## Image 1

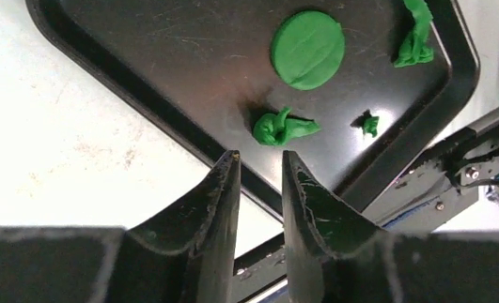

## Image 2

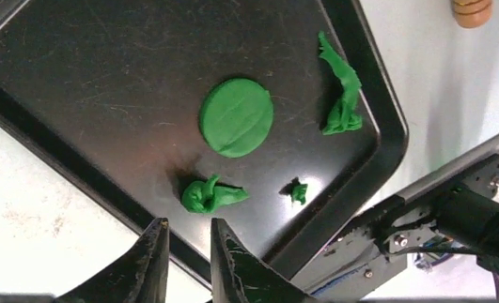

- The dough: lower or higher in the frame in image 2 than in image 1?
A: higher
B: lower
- B
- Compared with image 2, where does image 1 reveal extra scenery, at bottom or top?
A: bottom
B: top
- A
